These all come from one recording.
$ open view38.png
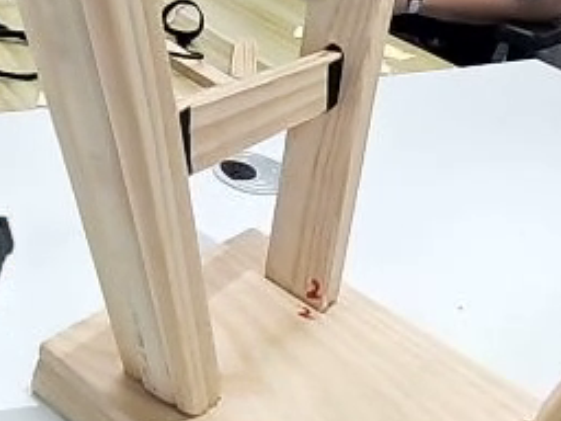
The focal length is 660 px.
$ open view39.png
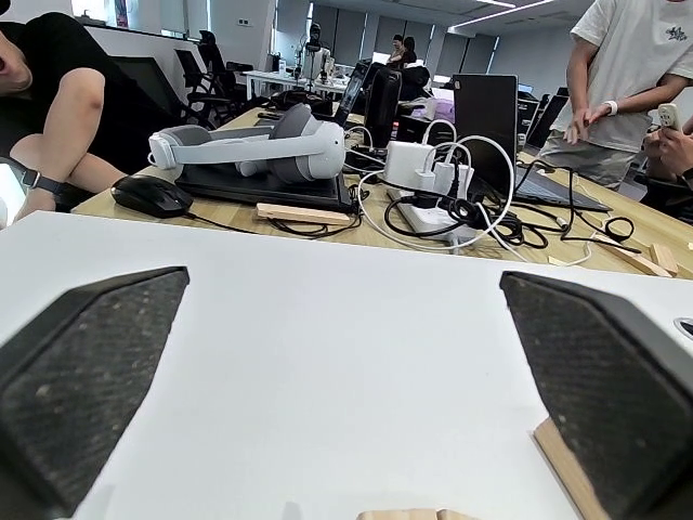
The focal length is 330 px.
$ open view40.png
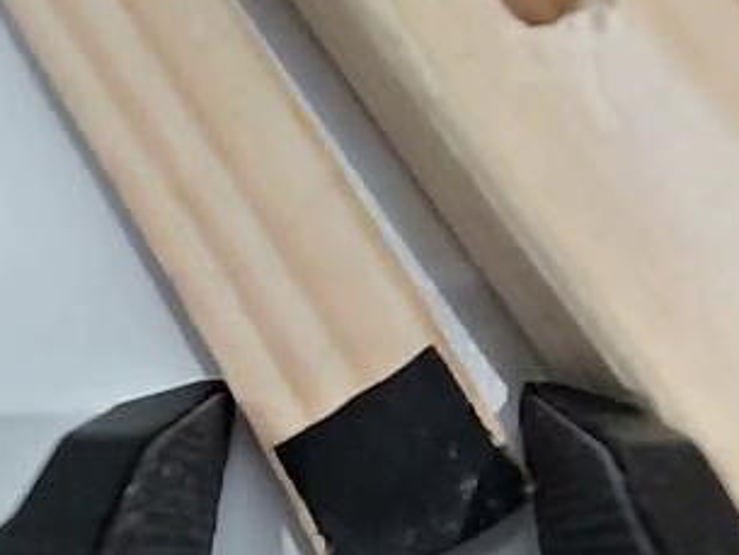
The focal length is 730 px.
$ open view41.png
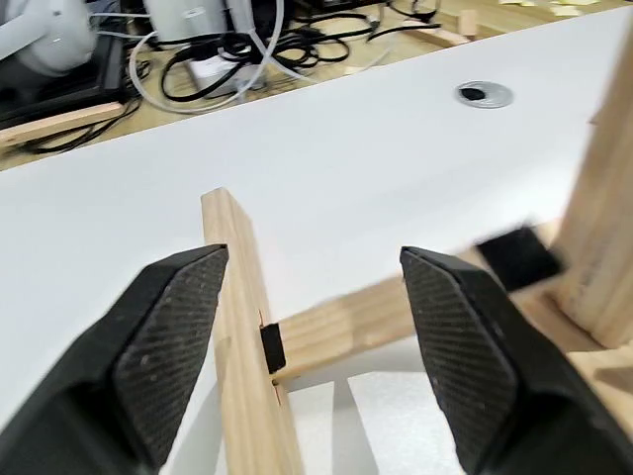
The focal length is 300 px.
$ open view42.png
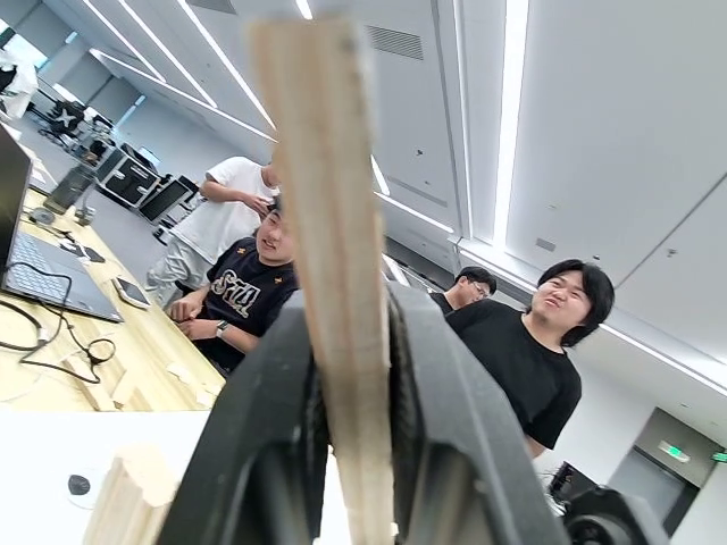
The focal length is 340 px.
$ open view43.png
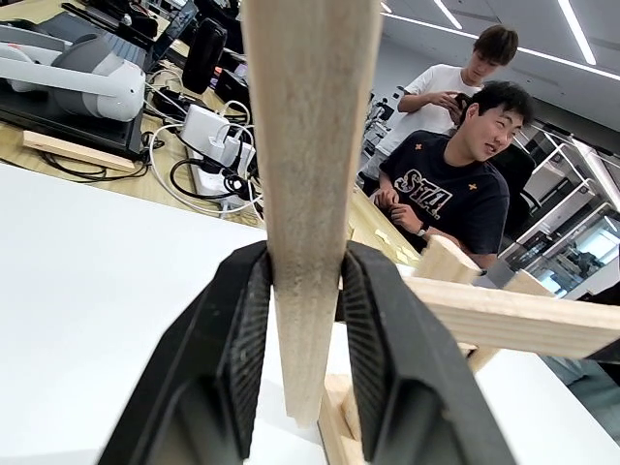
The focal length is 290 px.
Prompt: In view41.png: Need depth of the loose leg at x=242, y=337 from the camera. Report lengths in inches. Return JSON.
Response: {"answer_in": 5.8}

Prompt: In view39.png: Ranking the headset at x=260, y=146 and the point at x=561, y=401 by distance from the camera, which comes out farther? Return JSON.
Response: {"answer": "headset at x=260, y=146"}

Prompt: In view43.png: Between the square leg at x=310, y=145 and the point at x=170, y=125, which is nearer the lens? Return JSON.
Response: {"answer": "square leg at x=310, y=145"}

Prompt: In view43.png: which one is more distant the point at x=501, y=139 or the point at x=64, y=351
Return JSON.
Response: {"answer": "point at x=501, y=139"}

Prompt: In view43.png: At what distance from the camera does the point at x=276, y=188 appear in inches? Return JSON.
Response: {"answer_in": 2.8}

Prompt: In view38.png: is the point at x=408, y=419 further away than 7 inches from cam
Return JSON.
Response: {"answer": true}

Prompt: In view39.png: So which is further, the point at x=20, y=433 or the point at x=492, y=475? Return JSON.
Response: {"answer": "point at x=492, y=475"}

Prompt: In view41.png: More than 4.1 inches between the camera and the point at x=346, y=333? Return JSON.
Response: {"answer": true}

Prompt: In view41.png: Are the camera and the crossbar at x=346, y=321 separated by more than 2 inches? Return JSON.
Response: {"answer": true}

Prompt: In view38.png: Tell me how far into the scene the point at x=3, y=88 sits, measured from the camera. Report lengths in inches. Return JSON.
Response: {"answer_in": 20.7}

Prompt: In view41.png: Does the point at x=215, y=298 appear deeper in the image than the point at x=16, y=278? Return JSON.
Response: {"answer": false}

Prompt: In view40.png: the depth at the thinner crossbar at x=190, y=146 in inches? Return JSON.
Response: {"answer_in": 4.3}

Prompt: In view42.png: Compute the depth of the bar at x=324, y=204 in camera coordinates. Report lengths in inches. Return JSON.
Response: {"answer_in": 1.9}

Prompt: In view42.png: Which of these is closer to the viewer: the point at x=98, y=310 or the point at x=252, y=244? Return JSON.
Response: {"answer": "point at x=98, y=310"}

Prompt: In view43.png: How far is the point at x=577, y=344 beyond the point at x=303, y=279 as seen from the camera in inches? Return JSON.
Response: {"answer_in": 1.5}

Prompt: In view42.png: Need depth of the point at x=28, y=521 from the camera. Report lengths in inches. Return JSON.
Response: {"answer_in": 12.3}

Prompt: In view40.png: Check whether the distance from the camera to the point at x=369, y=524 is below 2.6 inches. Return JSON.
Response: {"answer": false}

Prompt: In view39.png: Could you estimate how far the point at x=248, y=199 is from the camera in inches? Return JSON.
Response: {"answer_in": 19.0}

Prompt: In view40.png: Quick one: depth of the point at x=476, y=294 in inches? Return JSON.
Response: {"answer_in": 4.4}

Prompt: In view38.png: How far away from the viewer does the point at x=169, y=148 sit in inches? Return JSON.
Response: {"answer_in": 7.3}

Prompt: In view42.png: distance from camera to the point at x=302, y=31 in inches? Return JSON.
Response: {"answer_in": 1.5}

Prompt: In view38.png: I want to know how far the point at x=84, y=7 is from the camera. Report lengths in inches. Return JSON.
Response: {"answer_in": 6.2}

